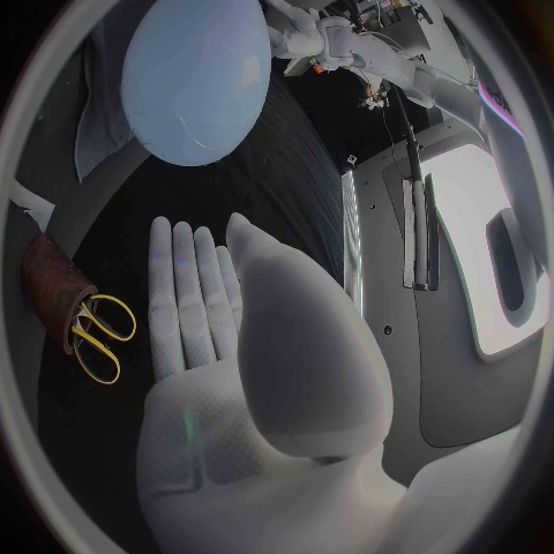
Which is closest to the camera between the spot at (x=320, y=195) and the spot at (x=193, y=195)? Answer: spot at (x=193, y=195)
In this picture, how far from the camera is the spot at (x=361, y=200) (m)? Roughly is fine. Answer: 2.1
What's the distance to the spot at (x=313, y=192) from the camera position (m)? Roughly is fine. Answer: 1.6
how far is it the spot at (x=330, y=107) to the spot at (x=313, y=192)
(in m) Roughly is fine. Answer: 1.8
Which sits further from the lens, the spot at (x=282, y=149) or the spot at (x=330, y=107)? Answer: spot at (x=330, y=107)
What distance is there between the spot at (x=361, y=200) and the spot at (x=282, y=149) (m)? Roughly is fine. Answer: 1.5
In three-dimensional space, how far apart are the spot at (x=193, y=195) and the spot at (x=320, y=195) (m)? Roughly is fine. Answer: 1.5
